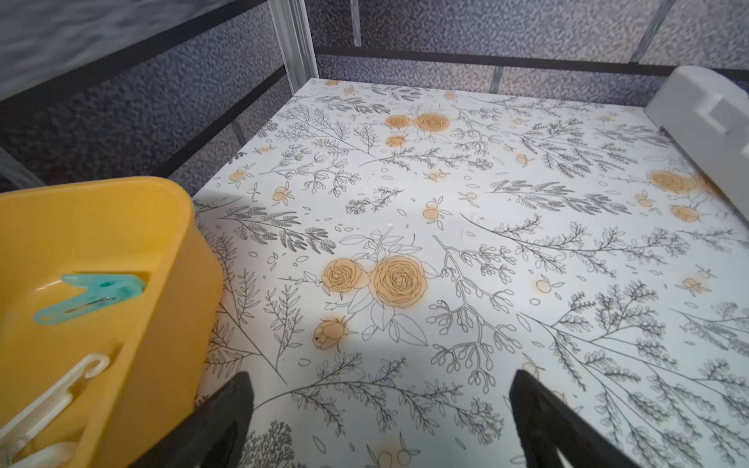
Q1. For alignment with the teal clothespin at <110, 288>, what lateral step should the arm take, in mm?
A1. Left by 179 millimeters.

Q2. Moving forward 30 millimeters along where it's aimed, does the hand stay short of the teal clothespin at <110, 288>? Return a boolean.
A2. True

